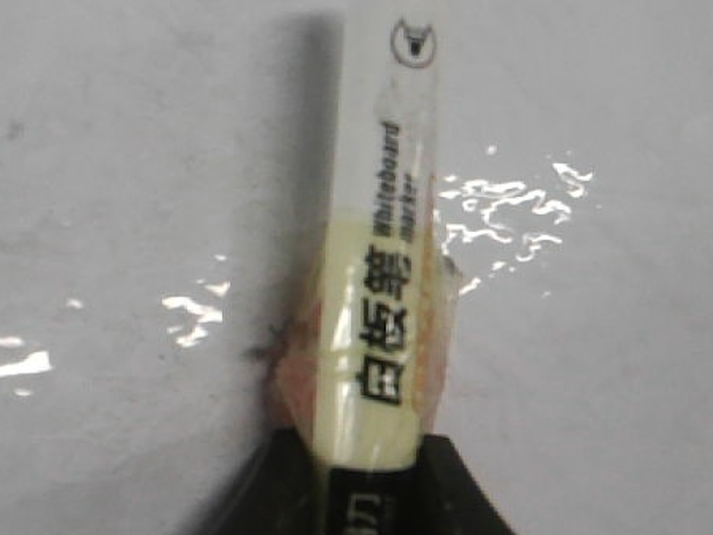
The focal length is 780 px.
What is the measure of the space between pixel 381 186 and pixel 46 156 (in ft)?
0.145

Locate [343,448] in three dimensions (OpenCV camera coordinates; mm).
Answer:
(-2, 22, 93)

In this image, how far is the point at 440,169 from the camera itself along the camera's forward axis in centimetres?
14.1

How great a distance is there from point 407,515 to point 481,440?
4.6cm

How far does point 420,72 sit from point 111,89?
0.137ft

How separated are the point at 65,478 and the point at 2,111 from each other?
4.8 centimetres

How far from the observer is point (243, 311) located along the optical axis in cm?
11.5

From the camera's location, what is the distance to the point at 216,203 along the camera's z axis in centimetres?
11.3

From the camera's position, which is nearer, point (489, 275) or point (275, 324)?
point (275, 324)

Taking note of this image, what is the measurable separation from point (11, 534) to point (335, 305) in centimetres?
5.2

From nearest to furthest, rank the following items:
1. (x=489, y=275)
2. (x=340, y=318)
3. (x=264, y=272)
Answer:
(x=340, y=318), (x=264, y=272), (x=489, y=275)

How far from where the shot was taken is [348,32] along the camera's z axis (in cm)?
9.7

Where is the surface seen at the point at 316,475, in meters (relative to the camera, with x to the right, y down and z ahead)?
(-0.005, 0.025, 0.095)

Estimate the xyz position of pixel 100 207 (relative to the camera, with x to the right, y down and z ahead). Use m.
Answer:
(-0.034, -0.008, 0.106)

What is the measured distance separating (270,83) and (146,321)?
0.039 m

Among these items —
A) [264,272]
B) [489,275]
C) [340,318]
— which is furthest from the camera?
[489,275]

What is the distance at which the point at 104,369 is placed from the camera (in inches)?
4.19

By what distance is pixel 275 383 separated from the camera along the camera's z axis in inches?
4.62

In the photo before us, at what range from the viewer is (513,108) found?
0.147 meters

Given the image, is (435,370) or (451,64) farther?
(451,64)

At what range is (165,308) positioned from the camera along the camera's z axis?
0.362ft

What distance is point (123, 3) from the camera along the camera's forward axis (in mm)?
106

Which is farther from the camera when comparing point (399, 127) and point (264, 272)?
point (264, 272)
